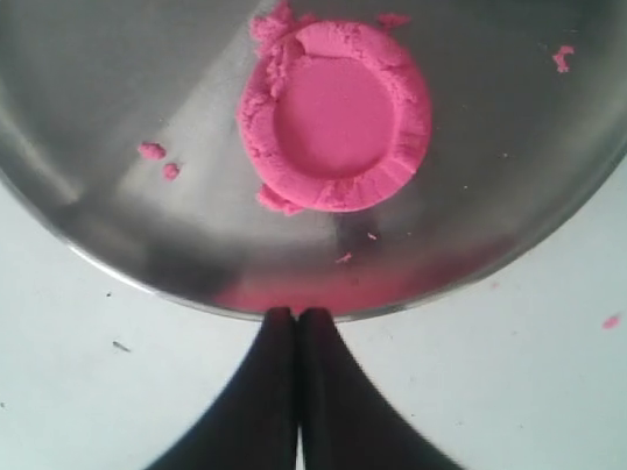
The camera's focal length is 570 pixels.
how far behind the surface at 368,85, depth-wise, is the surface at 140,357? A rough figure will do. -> About 2 inches
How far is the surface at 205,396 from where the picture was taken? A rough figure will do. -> About 9 inches
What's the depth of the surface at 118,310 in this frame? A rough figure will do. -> About 9 inches
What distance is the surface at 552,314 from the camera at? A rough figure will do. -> About 9 inches
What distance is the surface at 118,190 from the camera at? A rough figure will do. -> About 8 inches
